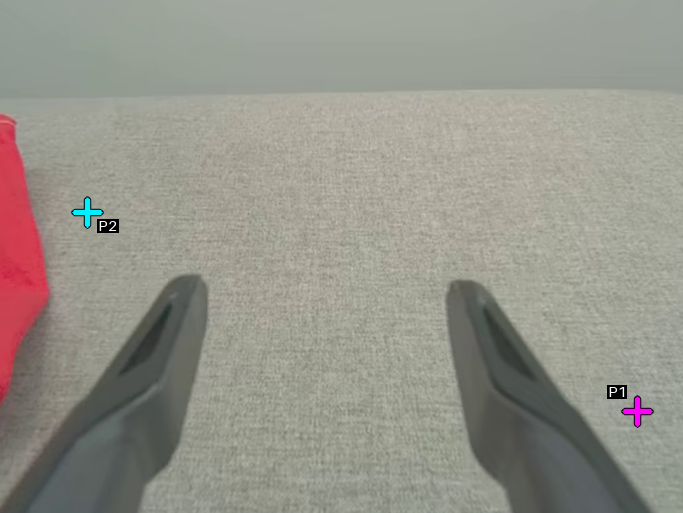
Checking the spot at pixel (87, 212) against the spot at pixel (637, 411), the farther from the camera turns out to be the spot at pixel (87, 212).
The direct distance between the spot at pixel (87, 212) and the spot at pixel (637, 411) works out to 22 centimetres.
